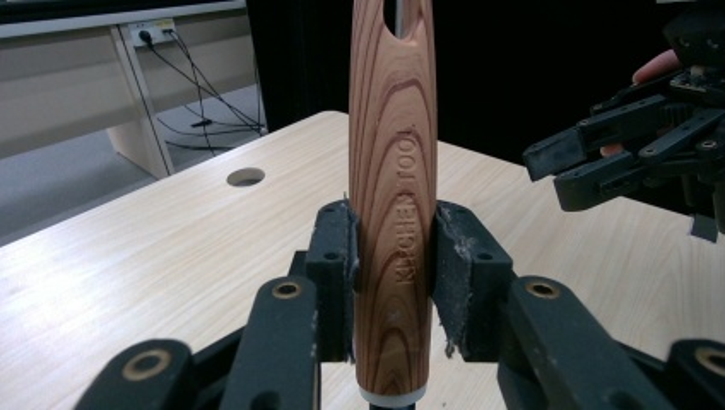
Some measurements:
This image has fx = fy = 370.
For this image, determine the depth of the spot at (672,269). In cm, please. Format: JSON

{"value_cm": 33.5}

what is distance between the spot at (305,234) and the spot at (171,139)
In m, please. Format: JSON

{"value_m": 1.855}

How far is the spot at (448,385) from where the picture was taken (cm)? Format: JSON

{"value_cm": 25.0}

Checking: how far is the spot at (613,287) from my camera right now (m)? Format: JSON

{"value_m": 0.319}

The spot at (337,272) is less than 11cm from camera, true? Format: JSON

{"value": true}

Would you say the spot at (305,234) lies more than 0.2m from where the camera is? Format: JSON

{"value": true}

